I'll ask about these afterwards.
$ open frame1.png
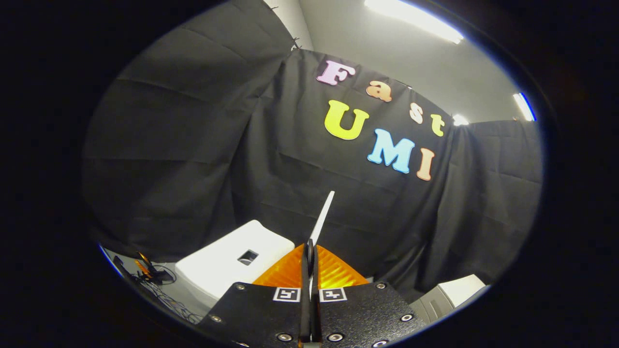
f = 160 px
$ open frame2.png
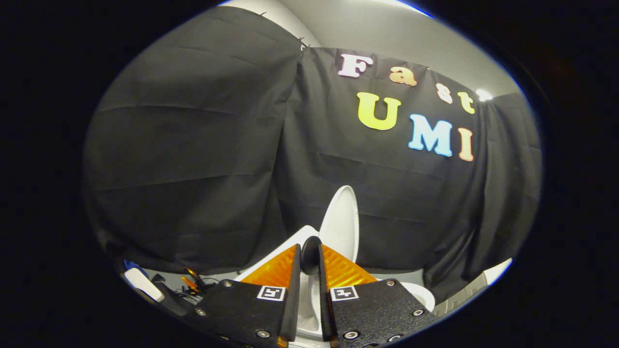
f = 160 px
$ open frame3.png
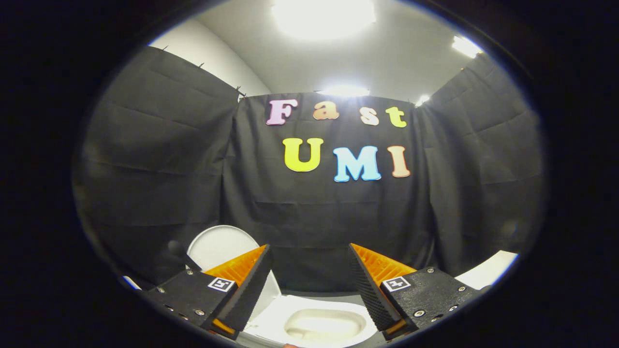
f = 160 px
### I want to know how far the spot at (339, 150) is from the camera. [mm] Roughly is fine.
Its depth is about 1260 mm.

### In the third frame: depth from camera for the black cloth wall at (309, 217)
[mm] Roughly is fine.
The black cloth wall at (309, 217) sits about 1125 mm away.

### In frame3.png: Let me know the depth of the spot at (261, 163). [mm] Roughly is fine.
It's 1218 mm away.

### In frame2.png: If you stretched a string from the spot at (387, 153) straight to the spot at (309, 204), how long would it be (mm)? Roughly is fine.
It's about 676 mm.

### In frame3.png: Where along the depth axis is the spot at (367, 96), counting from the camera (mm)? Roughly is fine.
Approximately 1403 mm.

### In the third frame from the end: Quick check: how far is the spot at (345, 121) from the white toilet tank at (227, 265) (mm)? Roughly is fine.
Straight line: 1202 mm.

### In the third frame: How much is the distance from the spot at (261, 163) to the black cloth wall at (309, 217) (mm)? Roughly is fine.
It's about 607 mm.

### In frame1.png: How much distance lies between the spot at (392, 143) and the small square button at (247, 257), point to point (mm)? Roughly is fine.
1261 mm or so.

